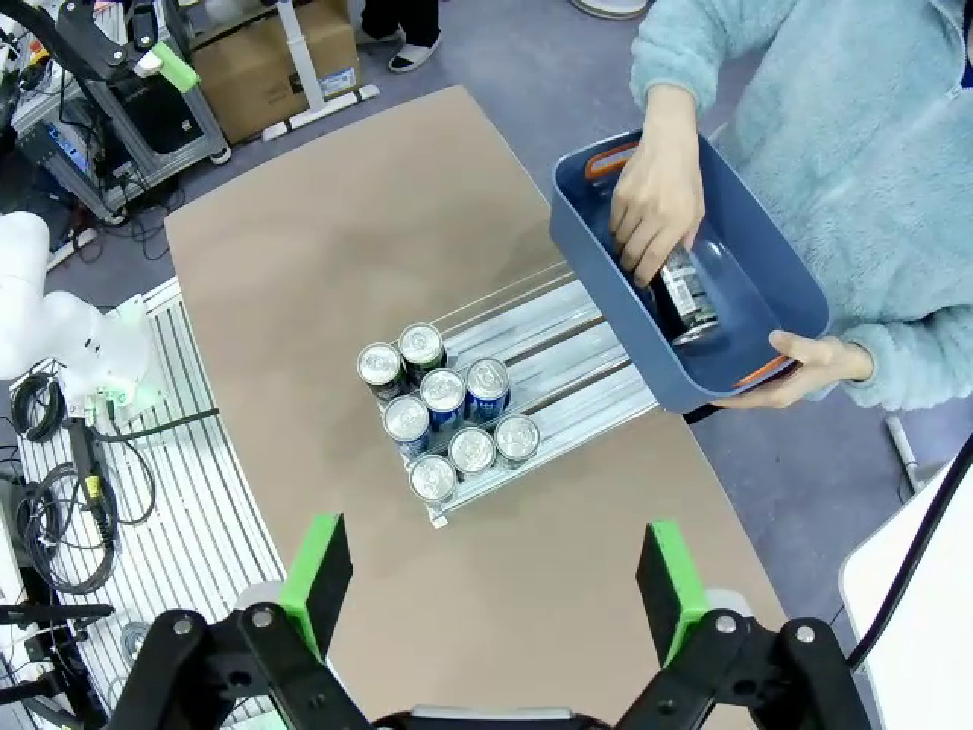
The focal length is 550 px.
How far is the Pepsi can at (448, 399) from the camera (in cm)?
60.1
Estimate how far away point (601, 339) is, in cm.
77.9
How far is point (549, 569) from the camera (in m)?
0.70
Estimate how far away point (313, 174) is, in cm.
85.6
